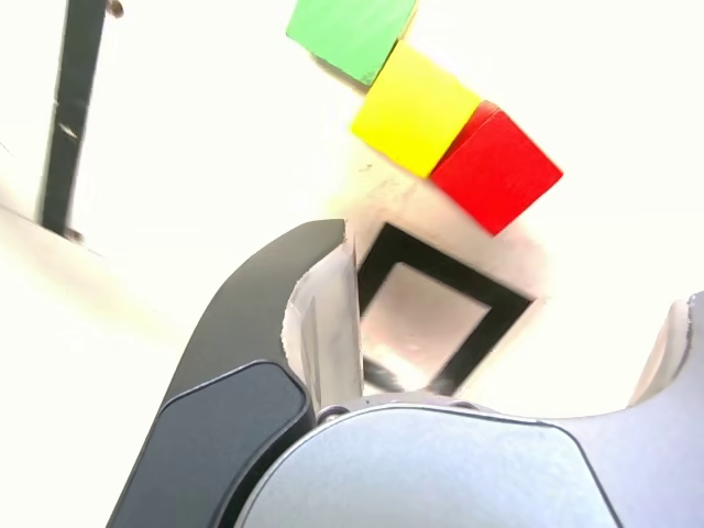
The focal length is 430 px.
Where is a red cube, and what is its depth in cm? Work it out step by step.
Location: (492, 171)
Endpoints: (458, 136), (528, 206)
Apparent size = sqrt((528 - 458)^2 + (206 - 136)^2) = 99 px
True size ≈ 4.2 cm
Depth = focal length * true size / apparent size = 430 * 4.2 / 99 = 18.2 cm
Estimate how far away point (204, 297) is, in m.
0.27
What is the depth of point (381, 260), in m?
0.25
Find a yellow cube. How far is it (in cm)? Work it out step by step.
Location: (416, 109)
Endpoints: (384, 152), (440, 70)
Apparent size = sqrt((440 - 384)^2 + (152 - 70)^2) = 99 px
True size ≈ 3.8 cm
Depth = focal length * true size / apparent size = 430 * 3.8 / 99 = 16.5 cm
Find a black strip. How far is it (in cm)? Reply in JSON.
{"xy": [81, 33], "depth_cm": 21.4}
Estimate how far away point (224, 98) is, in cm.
21.9
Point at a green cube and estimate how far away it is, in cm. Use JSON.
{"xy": [350, 33], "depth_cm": 16.5}
